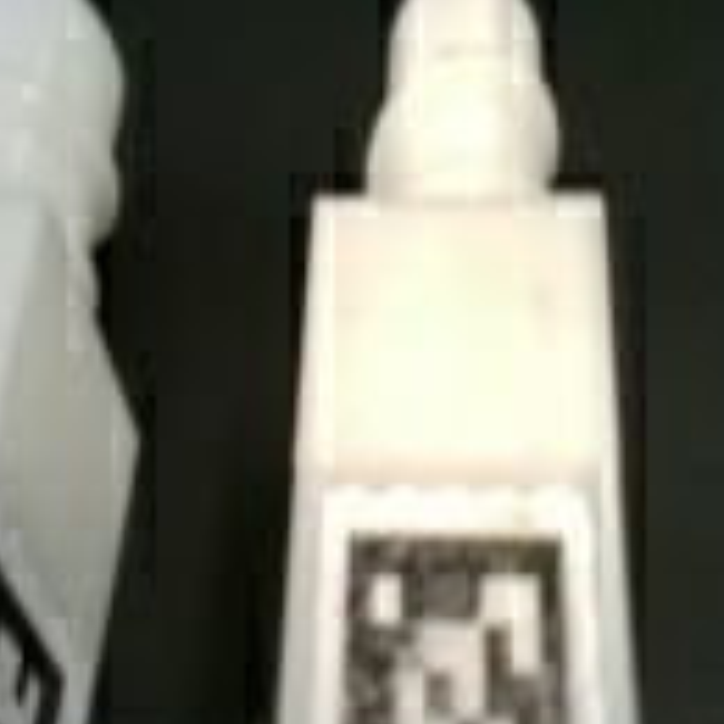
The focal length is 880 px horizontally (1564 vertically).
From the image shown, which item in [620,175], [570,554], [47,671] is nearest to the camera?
[570,554]

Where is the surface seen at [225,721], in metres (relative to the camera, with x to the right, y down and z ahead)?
(-0.016, 0.024, 0.107)

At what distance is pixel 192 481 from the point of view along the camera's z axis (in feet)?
0.39

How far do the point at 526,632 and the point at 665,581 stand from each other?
1.85 inches

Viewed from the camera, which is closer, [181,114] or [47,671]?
[47,671]

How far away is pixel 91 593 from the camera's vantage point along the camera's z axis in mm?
105

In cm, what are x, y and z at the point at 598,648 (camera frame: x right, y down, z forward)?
(1.8, 1.2, 6.5)

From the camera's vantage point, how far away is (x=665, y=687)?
0.10 m

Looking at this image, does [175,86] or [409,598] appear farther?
[175,86]

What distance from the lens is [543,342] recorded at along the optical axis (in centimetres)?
7.3

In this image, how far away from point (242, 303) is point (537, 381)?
6.3cm

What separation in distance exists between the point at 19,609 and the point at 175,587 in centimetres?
2.5

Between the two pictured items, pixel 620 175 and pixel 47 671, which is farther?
pixel 620 175

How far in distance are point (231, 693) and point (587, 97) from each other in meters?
0.07

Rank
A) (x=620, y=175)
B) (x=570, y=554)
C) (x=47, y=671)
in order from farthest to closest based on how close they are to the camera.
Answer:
(x=620, y=175), (x=47, y=671), (x=570, y=554)

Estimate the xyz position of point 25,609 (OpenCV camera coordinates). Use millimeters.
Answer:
(-34, 14, 92)

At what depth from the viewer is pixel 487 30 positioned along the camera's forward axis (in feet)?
0.30

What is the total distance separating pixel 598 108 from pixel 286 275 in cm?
4.9

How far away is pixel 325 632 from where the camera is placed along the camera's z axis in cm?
6.8

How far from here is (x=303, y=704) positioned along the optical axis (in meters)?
0.07

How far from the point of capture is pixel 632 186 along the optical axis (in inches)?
4.91

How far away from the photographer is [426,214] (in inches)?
3.08

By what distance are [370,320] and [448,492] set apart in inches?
0.46
